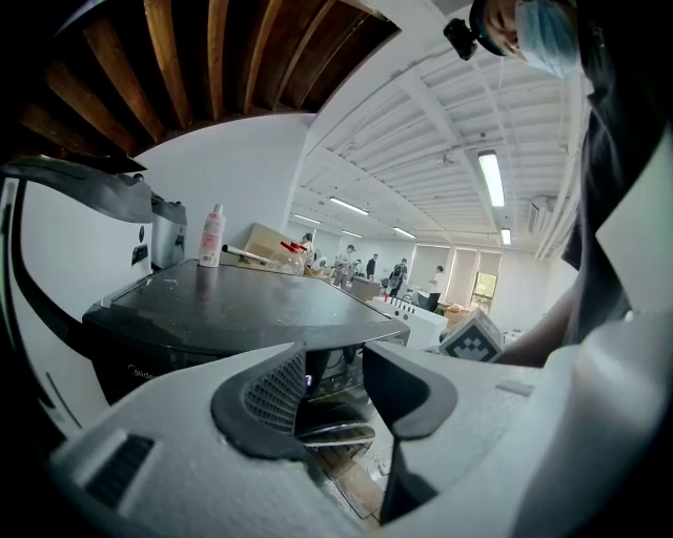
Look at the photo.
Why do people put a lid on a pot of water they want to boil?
A lid traps heat and steam, so the water boils sooner.

Between the spot at 266,347 and the spot at 454,241, which is at greater depth?
the spot at 454,241

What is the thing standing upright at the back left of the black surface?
It is a pale pink bottle with a white cap.

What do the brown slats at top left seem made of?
Dark brown wood.

Is the distance from the camera to the spot at 344,202 smaller than the distance from the camera to the spot at 223,192? Return a boolean.
false

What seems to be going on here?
Using a gripper near an appliance.

For my depth test, please say which of the machine @ 231,306 and the spot at 311,345 is the farther object.
the machine @ 231,306

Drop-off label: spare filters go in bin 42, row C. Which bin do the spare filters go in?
The spare filters go in bin 42.

